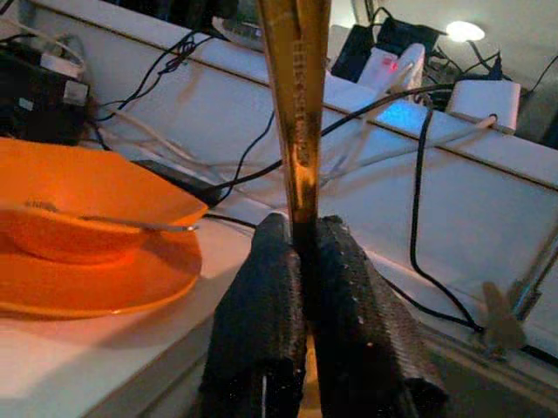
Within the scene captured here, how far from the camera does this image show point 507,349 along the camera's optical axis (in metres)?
0.375

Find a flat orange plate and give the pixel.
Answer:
(105,292)

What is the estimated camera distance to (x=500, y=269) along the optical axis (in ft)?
1.397

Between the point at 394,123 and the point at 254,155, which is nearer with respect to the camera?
the point at 394,123

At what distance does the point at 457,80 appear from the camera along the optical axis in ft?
1.332

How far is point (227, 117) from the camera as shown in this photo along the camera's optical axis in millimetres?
518

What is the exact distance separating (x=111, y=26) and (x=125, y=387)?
1.874 feet

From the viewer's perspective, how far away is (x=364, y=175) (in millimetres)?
462

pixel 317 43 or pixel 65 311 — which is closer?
pixel 317 43

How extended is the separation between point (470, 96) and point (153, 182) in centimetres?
36.1

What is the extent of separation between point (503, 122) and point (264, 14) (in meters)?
0.411

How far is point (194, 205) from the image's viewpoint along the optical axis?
33.4cm

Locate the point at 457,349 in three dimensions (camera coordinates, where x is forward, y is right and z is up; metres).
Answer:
(0.383, 0.200, -0.161)

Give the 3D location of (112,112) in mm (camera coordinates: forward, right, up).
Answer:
(581, -278, 155)

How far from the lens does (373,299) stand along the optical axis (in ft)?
0.207

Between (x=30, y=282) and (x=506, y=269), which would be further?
(x=506, y=269)

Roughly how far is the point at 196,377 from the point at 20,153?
258mm

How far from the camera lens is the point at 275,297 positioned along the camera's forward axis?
0.204ft
